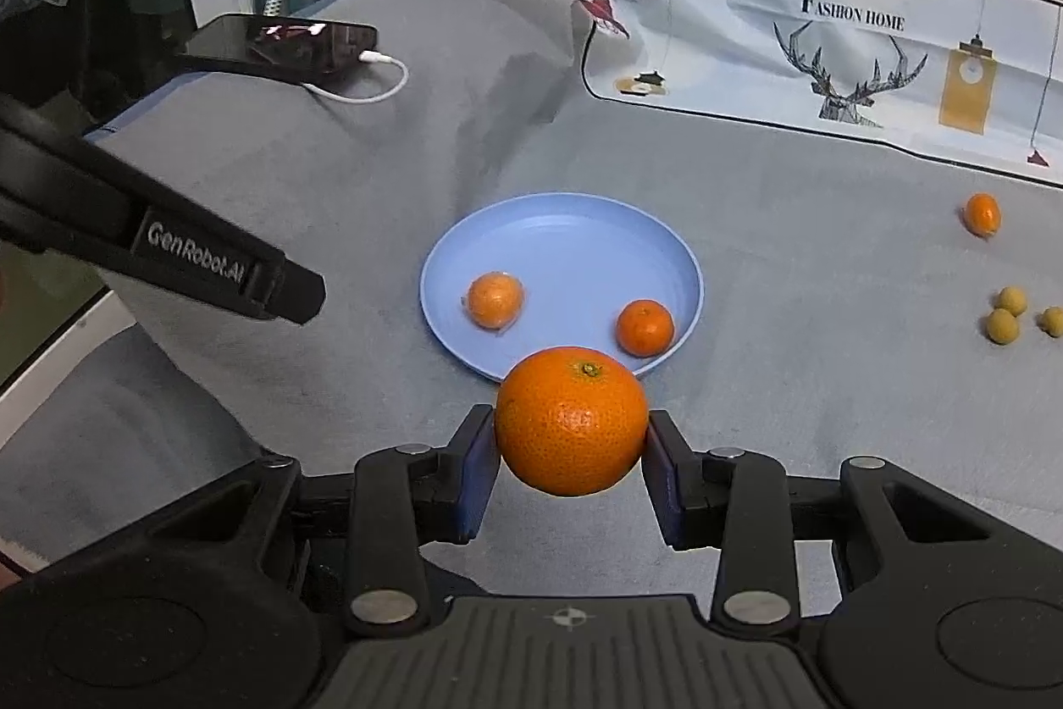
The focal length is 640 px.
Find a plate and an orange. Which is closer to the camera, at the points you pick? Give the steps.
Plate: at (584, 254), depth: about 49.0 cm
Orange: at (570, 423), depth: about 12.6 cm
Comparison: 12.6 < 49.0
Closer: orange
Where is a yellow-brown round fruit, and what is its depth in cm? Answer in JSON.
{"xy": [1054, 319], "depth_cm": 42.0}
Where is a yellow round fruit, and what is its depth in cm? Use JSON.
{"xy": [999, 327], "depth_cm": 42.0}
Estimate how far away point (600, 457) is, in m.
0.126
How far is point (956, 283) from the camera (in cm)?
47.6
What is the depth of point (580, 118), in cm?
66.2
